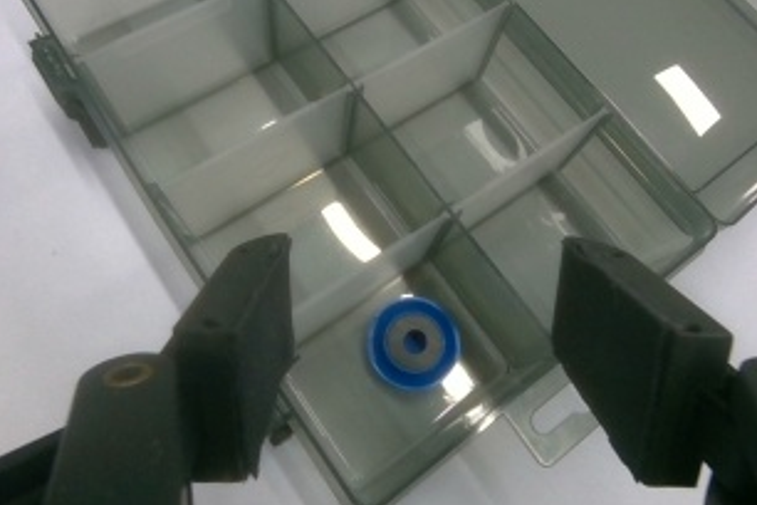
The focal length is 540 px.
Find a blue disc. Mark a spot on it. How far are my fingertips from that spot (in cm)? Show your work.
Where the fingertips would meet: at (417, 269), depth ≈ 11.2 cm
Blue disc: at (414, 335), depth ≈ 17.2 cm
Forward = object depth − fingertip depth = 17.2 − 11.2 = 6.0 cm
Right of the fingertips ≈ 0.4 cm
Down from the fingertips ≈ 2.5 cm
Distance = √(forward² + right² + down²) = √(6.0² + 0.4² + 2.5²) = 6.5 cm
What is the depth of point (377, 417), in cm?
16.7
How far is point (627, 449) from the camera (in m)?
0.08
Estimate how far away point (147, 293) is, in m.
0.17
